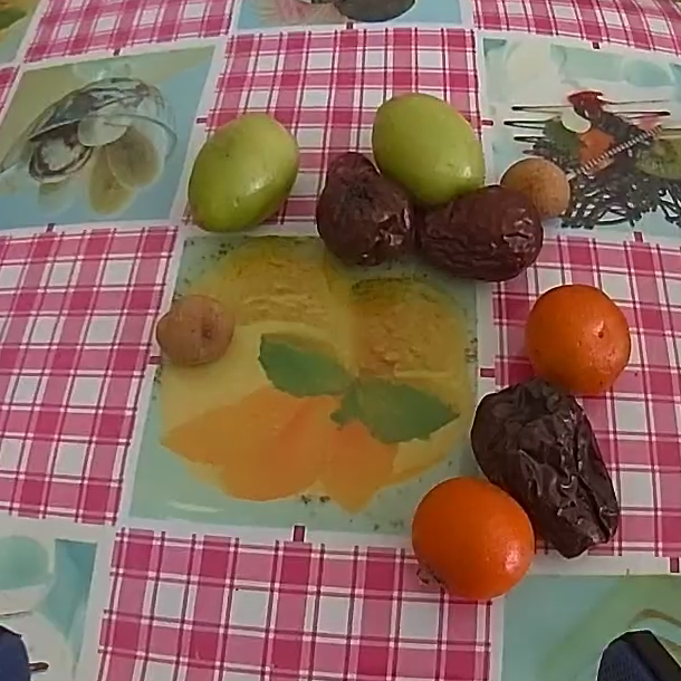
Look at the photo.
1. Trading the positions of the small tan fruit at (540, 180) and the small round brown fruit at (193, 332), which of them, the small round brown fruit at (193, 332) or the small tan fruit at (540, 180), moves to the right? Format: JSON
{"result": "the small round brown fruit"}
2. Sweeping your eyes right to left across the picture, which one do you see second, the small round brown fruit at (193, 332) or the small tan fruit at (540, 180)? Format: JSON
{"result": "the small round brown fruit"}
